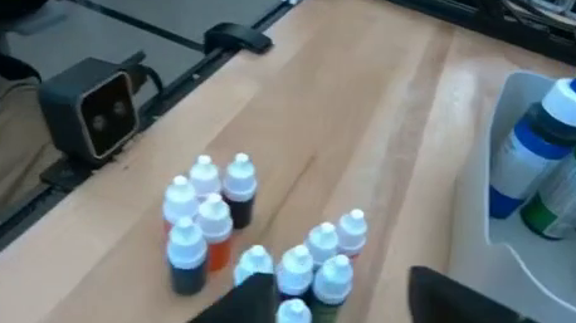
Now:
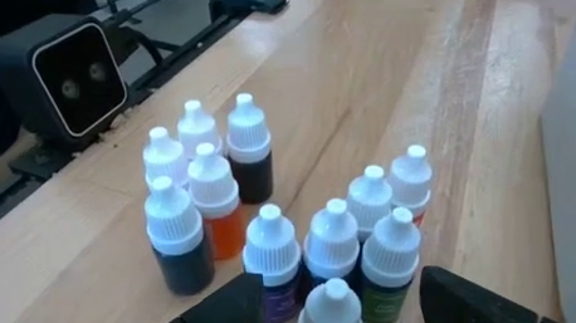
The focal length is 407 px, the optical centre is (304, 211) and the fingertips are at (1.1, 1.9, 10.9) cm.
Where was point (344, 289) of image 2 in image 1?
[302, 306]
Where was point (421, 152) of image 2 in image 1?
[361, 215]
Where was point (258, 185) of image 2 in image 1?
[243, 216]
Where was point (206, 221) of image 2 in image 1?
[209, 246]
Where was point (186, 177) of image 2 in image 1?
[195, 212]
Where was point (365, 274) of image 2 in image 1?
[315, 294]
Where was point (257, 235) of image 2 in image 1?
[246, 263]
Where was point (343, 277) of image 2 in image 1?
[301, 295]
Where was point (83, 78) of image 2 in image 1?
[109, 113]
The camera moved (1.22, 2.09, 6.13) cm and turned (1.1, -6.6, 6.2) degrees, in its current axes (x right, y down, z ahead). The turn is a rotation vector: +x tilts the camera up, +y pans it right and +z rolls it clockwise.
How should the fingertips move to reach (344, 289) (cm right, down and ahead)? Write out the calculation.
Match in image 1: (302, 306)
Lens distortion: small
Without the rotation = (302, 306) rotated by (-1.1, 6.6, -6.2) degrees = (360, 312)
Shift in y = 312 - 289 = 23 px
Pixels from centre = 312 - 211 = 101 px
Depth = (focal length * move down - pixels from centre * move ahead) / shift = (407 * 2.09 - 101 * 6.13) / 23 = (850.63 - 619.13) / 23 = 231.5 / 23 = 10.1 cm
Right of the camera = (x - centre x) * depth / focal length = (344 - 304) * 10.1 / 407 = 1.0 cm
Down from the camera = (y - centre y) * depth / focal length = (289 - 211) * 10.1 / 407 = 1.9 cm
Offset = (right, down, depth) - fingertips = (1.0, 1.9, 10.1) - (1.1, 1.9, 10.9) = (-0.1, 0.0, -0.8) cm
Between the fingers? yes
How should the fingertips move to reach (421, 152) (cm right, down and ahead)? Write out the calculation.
Match in image 1: (361, 215)
Lens distortion: small
Without the rotation = (361, 215) rotated by (-1.1, 6.6, -6.2) degrees = (410, 214)
Shift in y = 214 - 152 = 62 px
Pixels from centre = 214 - 211 = 3 px
Depth = (focal length * move down - pixels from centre * move ahead) / shift = (407 * 2.09 - 3 * 6.13) / 62 = (850.63 - 18.39) / 62 = 832.24 / 62 = 13.4 cm
Right of the camera = (x - centre x) * depth / focal length = (421 - 304) * 13.4 / 407 = 3.9 cm
Down from the camera = (y - centre y) * depth / focal length = (152 - 211) * 13.4 / 407 = -1.9 cm
Offset = (right, down, depth) - fingertips = (3.9, -1.9, 13.4) - (1.1, 1.9, 10.9) = (2.8, -3.8, 2.5) cm
Between the fingers? no
